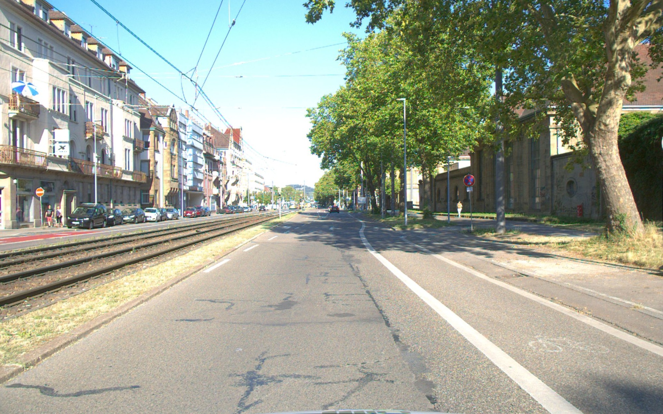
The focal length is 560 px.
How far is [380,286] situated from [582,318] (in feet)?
12.4

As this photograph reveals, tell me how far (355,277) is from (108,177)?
171 feet

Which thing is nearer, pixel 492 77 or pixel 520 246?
pixel 520 246

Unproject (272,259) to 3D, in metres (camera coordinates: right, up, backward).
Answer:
(-1.85, -1.53, -15.96)

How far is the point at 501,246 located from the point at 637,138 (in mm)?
15499

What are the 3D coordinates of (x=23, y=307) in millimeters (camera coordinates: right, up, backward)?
(-4890, -1548, -8708)

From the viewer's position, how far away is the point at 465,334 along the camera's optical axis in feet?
22.2

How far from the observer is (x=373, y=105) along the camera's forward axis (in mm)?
46979

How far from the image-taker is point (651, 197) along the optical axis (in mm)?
30541

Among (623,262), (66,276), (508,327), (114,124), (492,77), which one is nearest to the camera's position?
(508,327)

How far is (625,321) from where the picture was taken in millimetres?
7875

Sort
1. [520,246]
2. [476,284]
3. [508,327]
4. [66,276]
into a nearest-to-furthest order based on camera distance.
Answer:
[508,327] < [476,284] < [66,276] < [520,246]

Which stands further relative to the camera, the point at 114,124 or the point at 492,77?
the point at 114,124

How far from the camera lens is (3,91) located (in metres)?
39.7

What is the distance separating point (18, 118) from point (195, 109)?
79.5 ft

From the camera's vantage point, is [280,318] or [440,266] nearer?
[280,318]

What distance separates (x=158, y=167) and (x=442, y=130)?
49973 mm

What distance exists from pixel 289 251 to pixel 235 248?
77.6 inches

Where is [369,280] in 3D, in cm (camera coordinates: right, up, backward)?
(68, -153, -1165)

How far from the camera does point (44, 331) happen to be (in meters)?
6.56

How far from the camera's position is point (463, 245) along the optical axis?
2132cm

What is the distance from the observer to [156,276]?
37.8ft

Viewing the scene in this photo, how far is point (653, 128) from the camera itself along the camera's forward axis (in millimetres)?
28383
